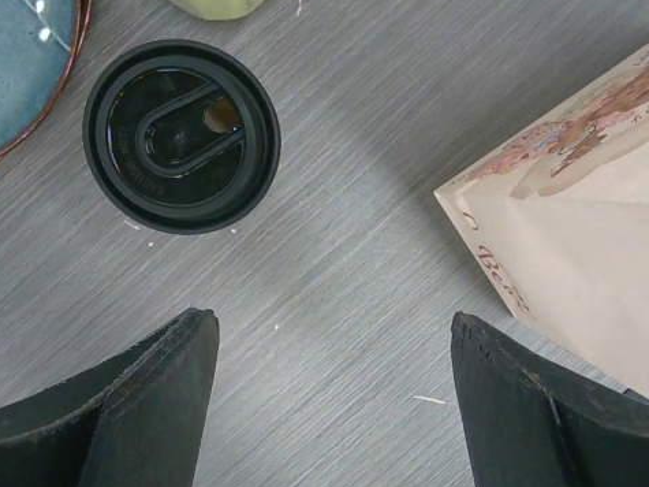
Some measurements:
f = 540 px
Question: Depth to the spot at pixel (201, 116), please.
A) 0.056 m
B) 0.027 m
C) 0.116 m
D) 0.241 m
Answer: D)

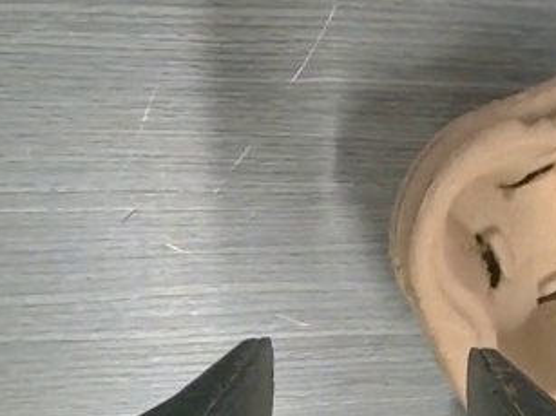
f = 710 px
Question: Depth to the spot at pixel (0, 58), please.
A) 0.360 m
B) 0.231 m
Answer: B)

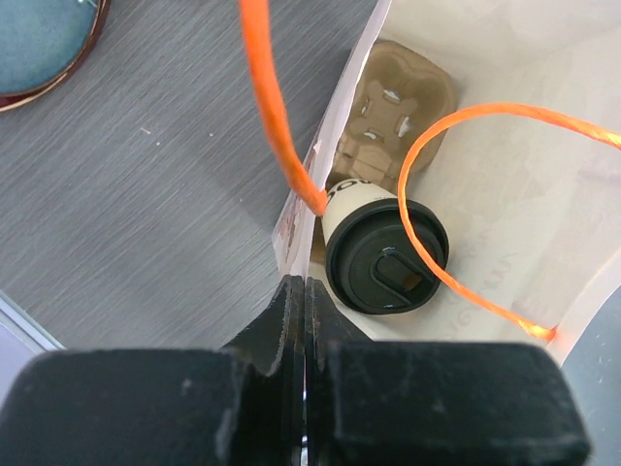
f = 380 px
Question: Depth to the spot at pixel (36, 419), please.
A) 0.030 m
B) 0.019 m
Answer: A)

